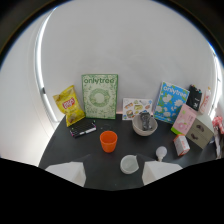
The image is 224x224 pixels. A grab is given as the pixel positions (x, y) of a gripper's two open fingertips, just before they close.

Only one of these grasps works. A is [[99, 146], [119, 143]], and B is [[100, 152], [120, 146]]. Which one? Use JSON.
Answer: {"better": "A", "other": "slips"}

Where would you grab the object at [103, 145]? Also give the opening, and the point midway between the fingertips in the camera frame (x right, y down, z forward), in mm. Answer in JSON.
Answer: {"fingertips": [[100, 147], [118, 144]], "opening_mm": 82, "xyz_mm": [-11, 143, 357]}

